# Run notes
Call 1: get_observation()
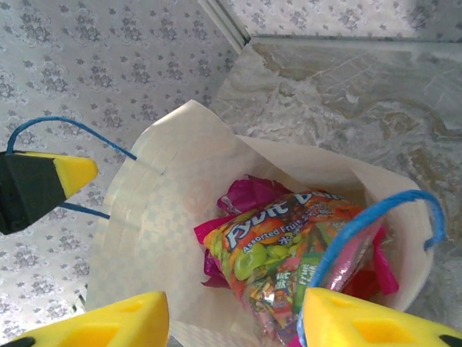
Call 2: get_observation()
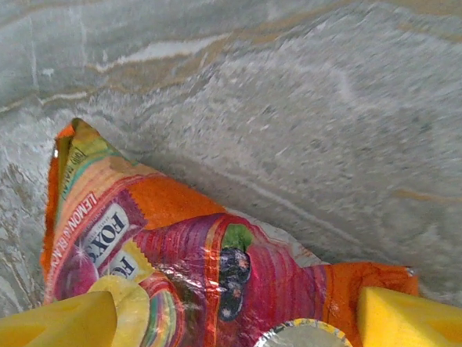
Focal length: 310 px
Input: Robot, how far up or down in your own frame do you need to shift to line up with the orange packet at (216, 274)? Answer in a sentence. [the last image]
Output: The up/down move of the end effector in its own frame that lines it up with the orange packet at (216, 274) is 0.2 inches up.
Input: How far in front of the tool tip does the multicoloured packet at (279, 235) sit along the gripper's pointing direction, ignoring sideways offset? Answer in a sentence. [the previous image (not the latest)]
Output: The multicoloured packet at (279, 235) lies ahead of the gripper tips, along the gripper axis, by 7.8 inches.
